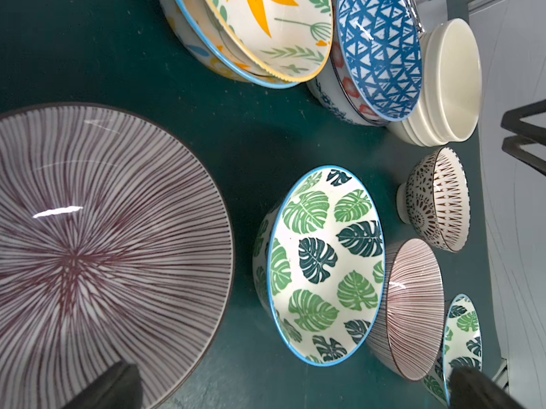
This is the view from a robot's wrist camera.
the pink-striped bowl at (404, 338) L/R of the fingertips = Right
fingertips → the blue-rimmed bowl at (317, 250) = 172 millimeters
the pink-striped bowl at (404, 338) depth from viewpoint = 318 millimeters
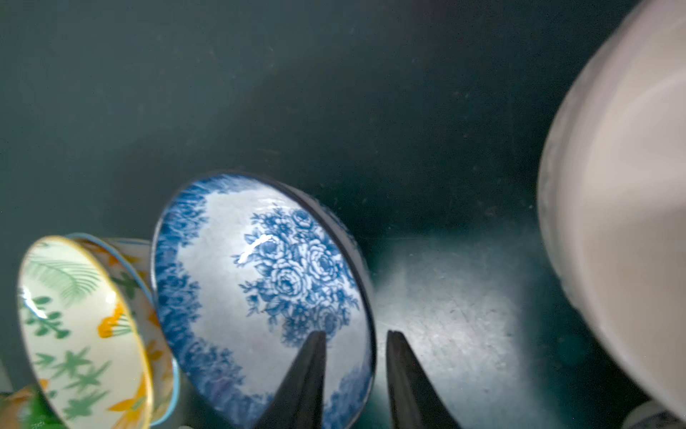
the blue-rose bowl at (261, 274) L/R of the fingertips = Left
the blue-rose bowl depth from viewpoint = 131 millimeters
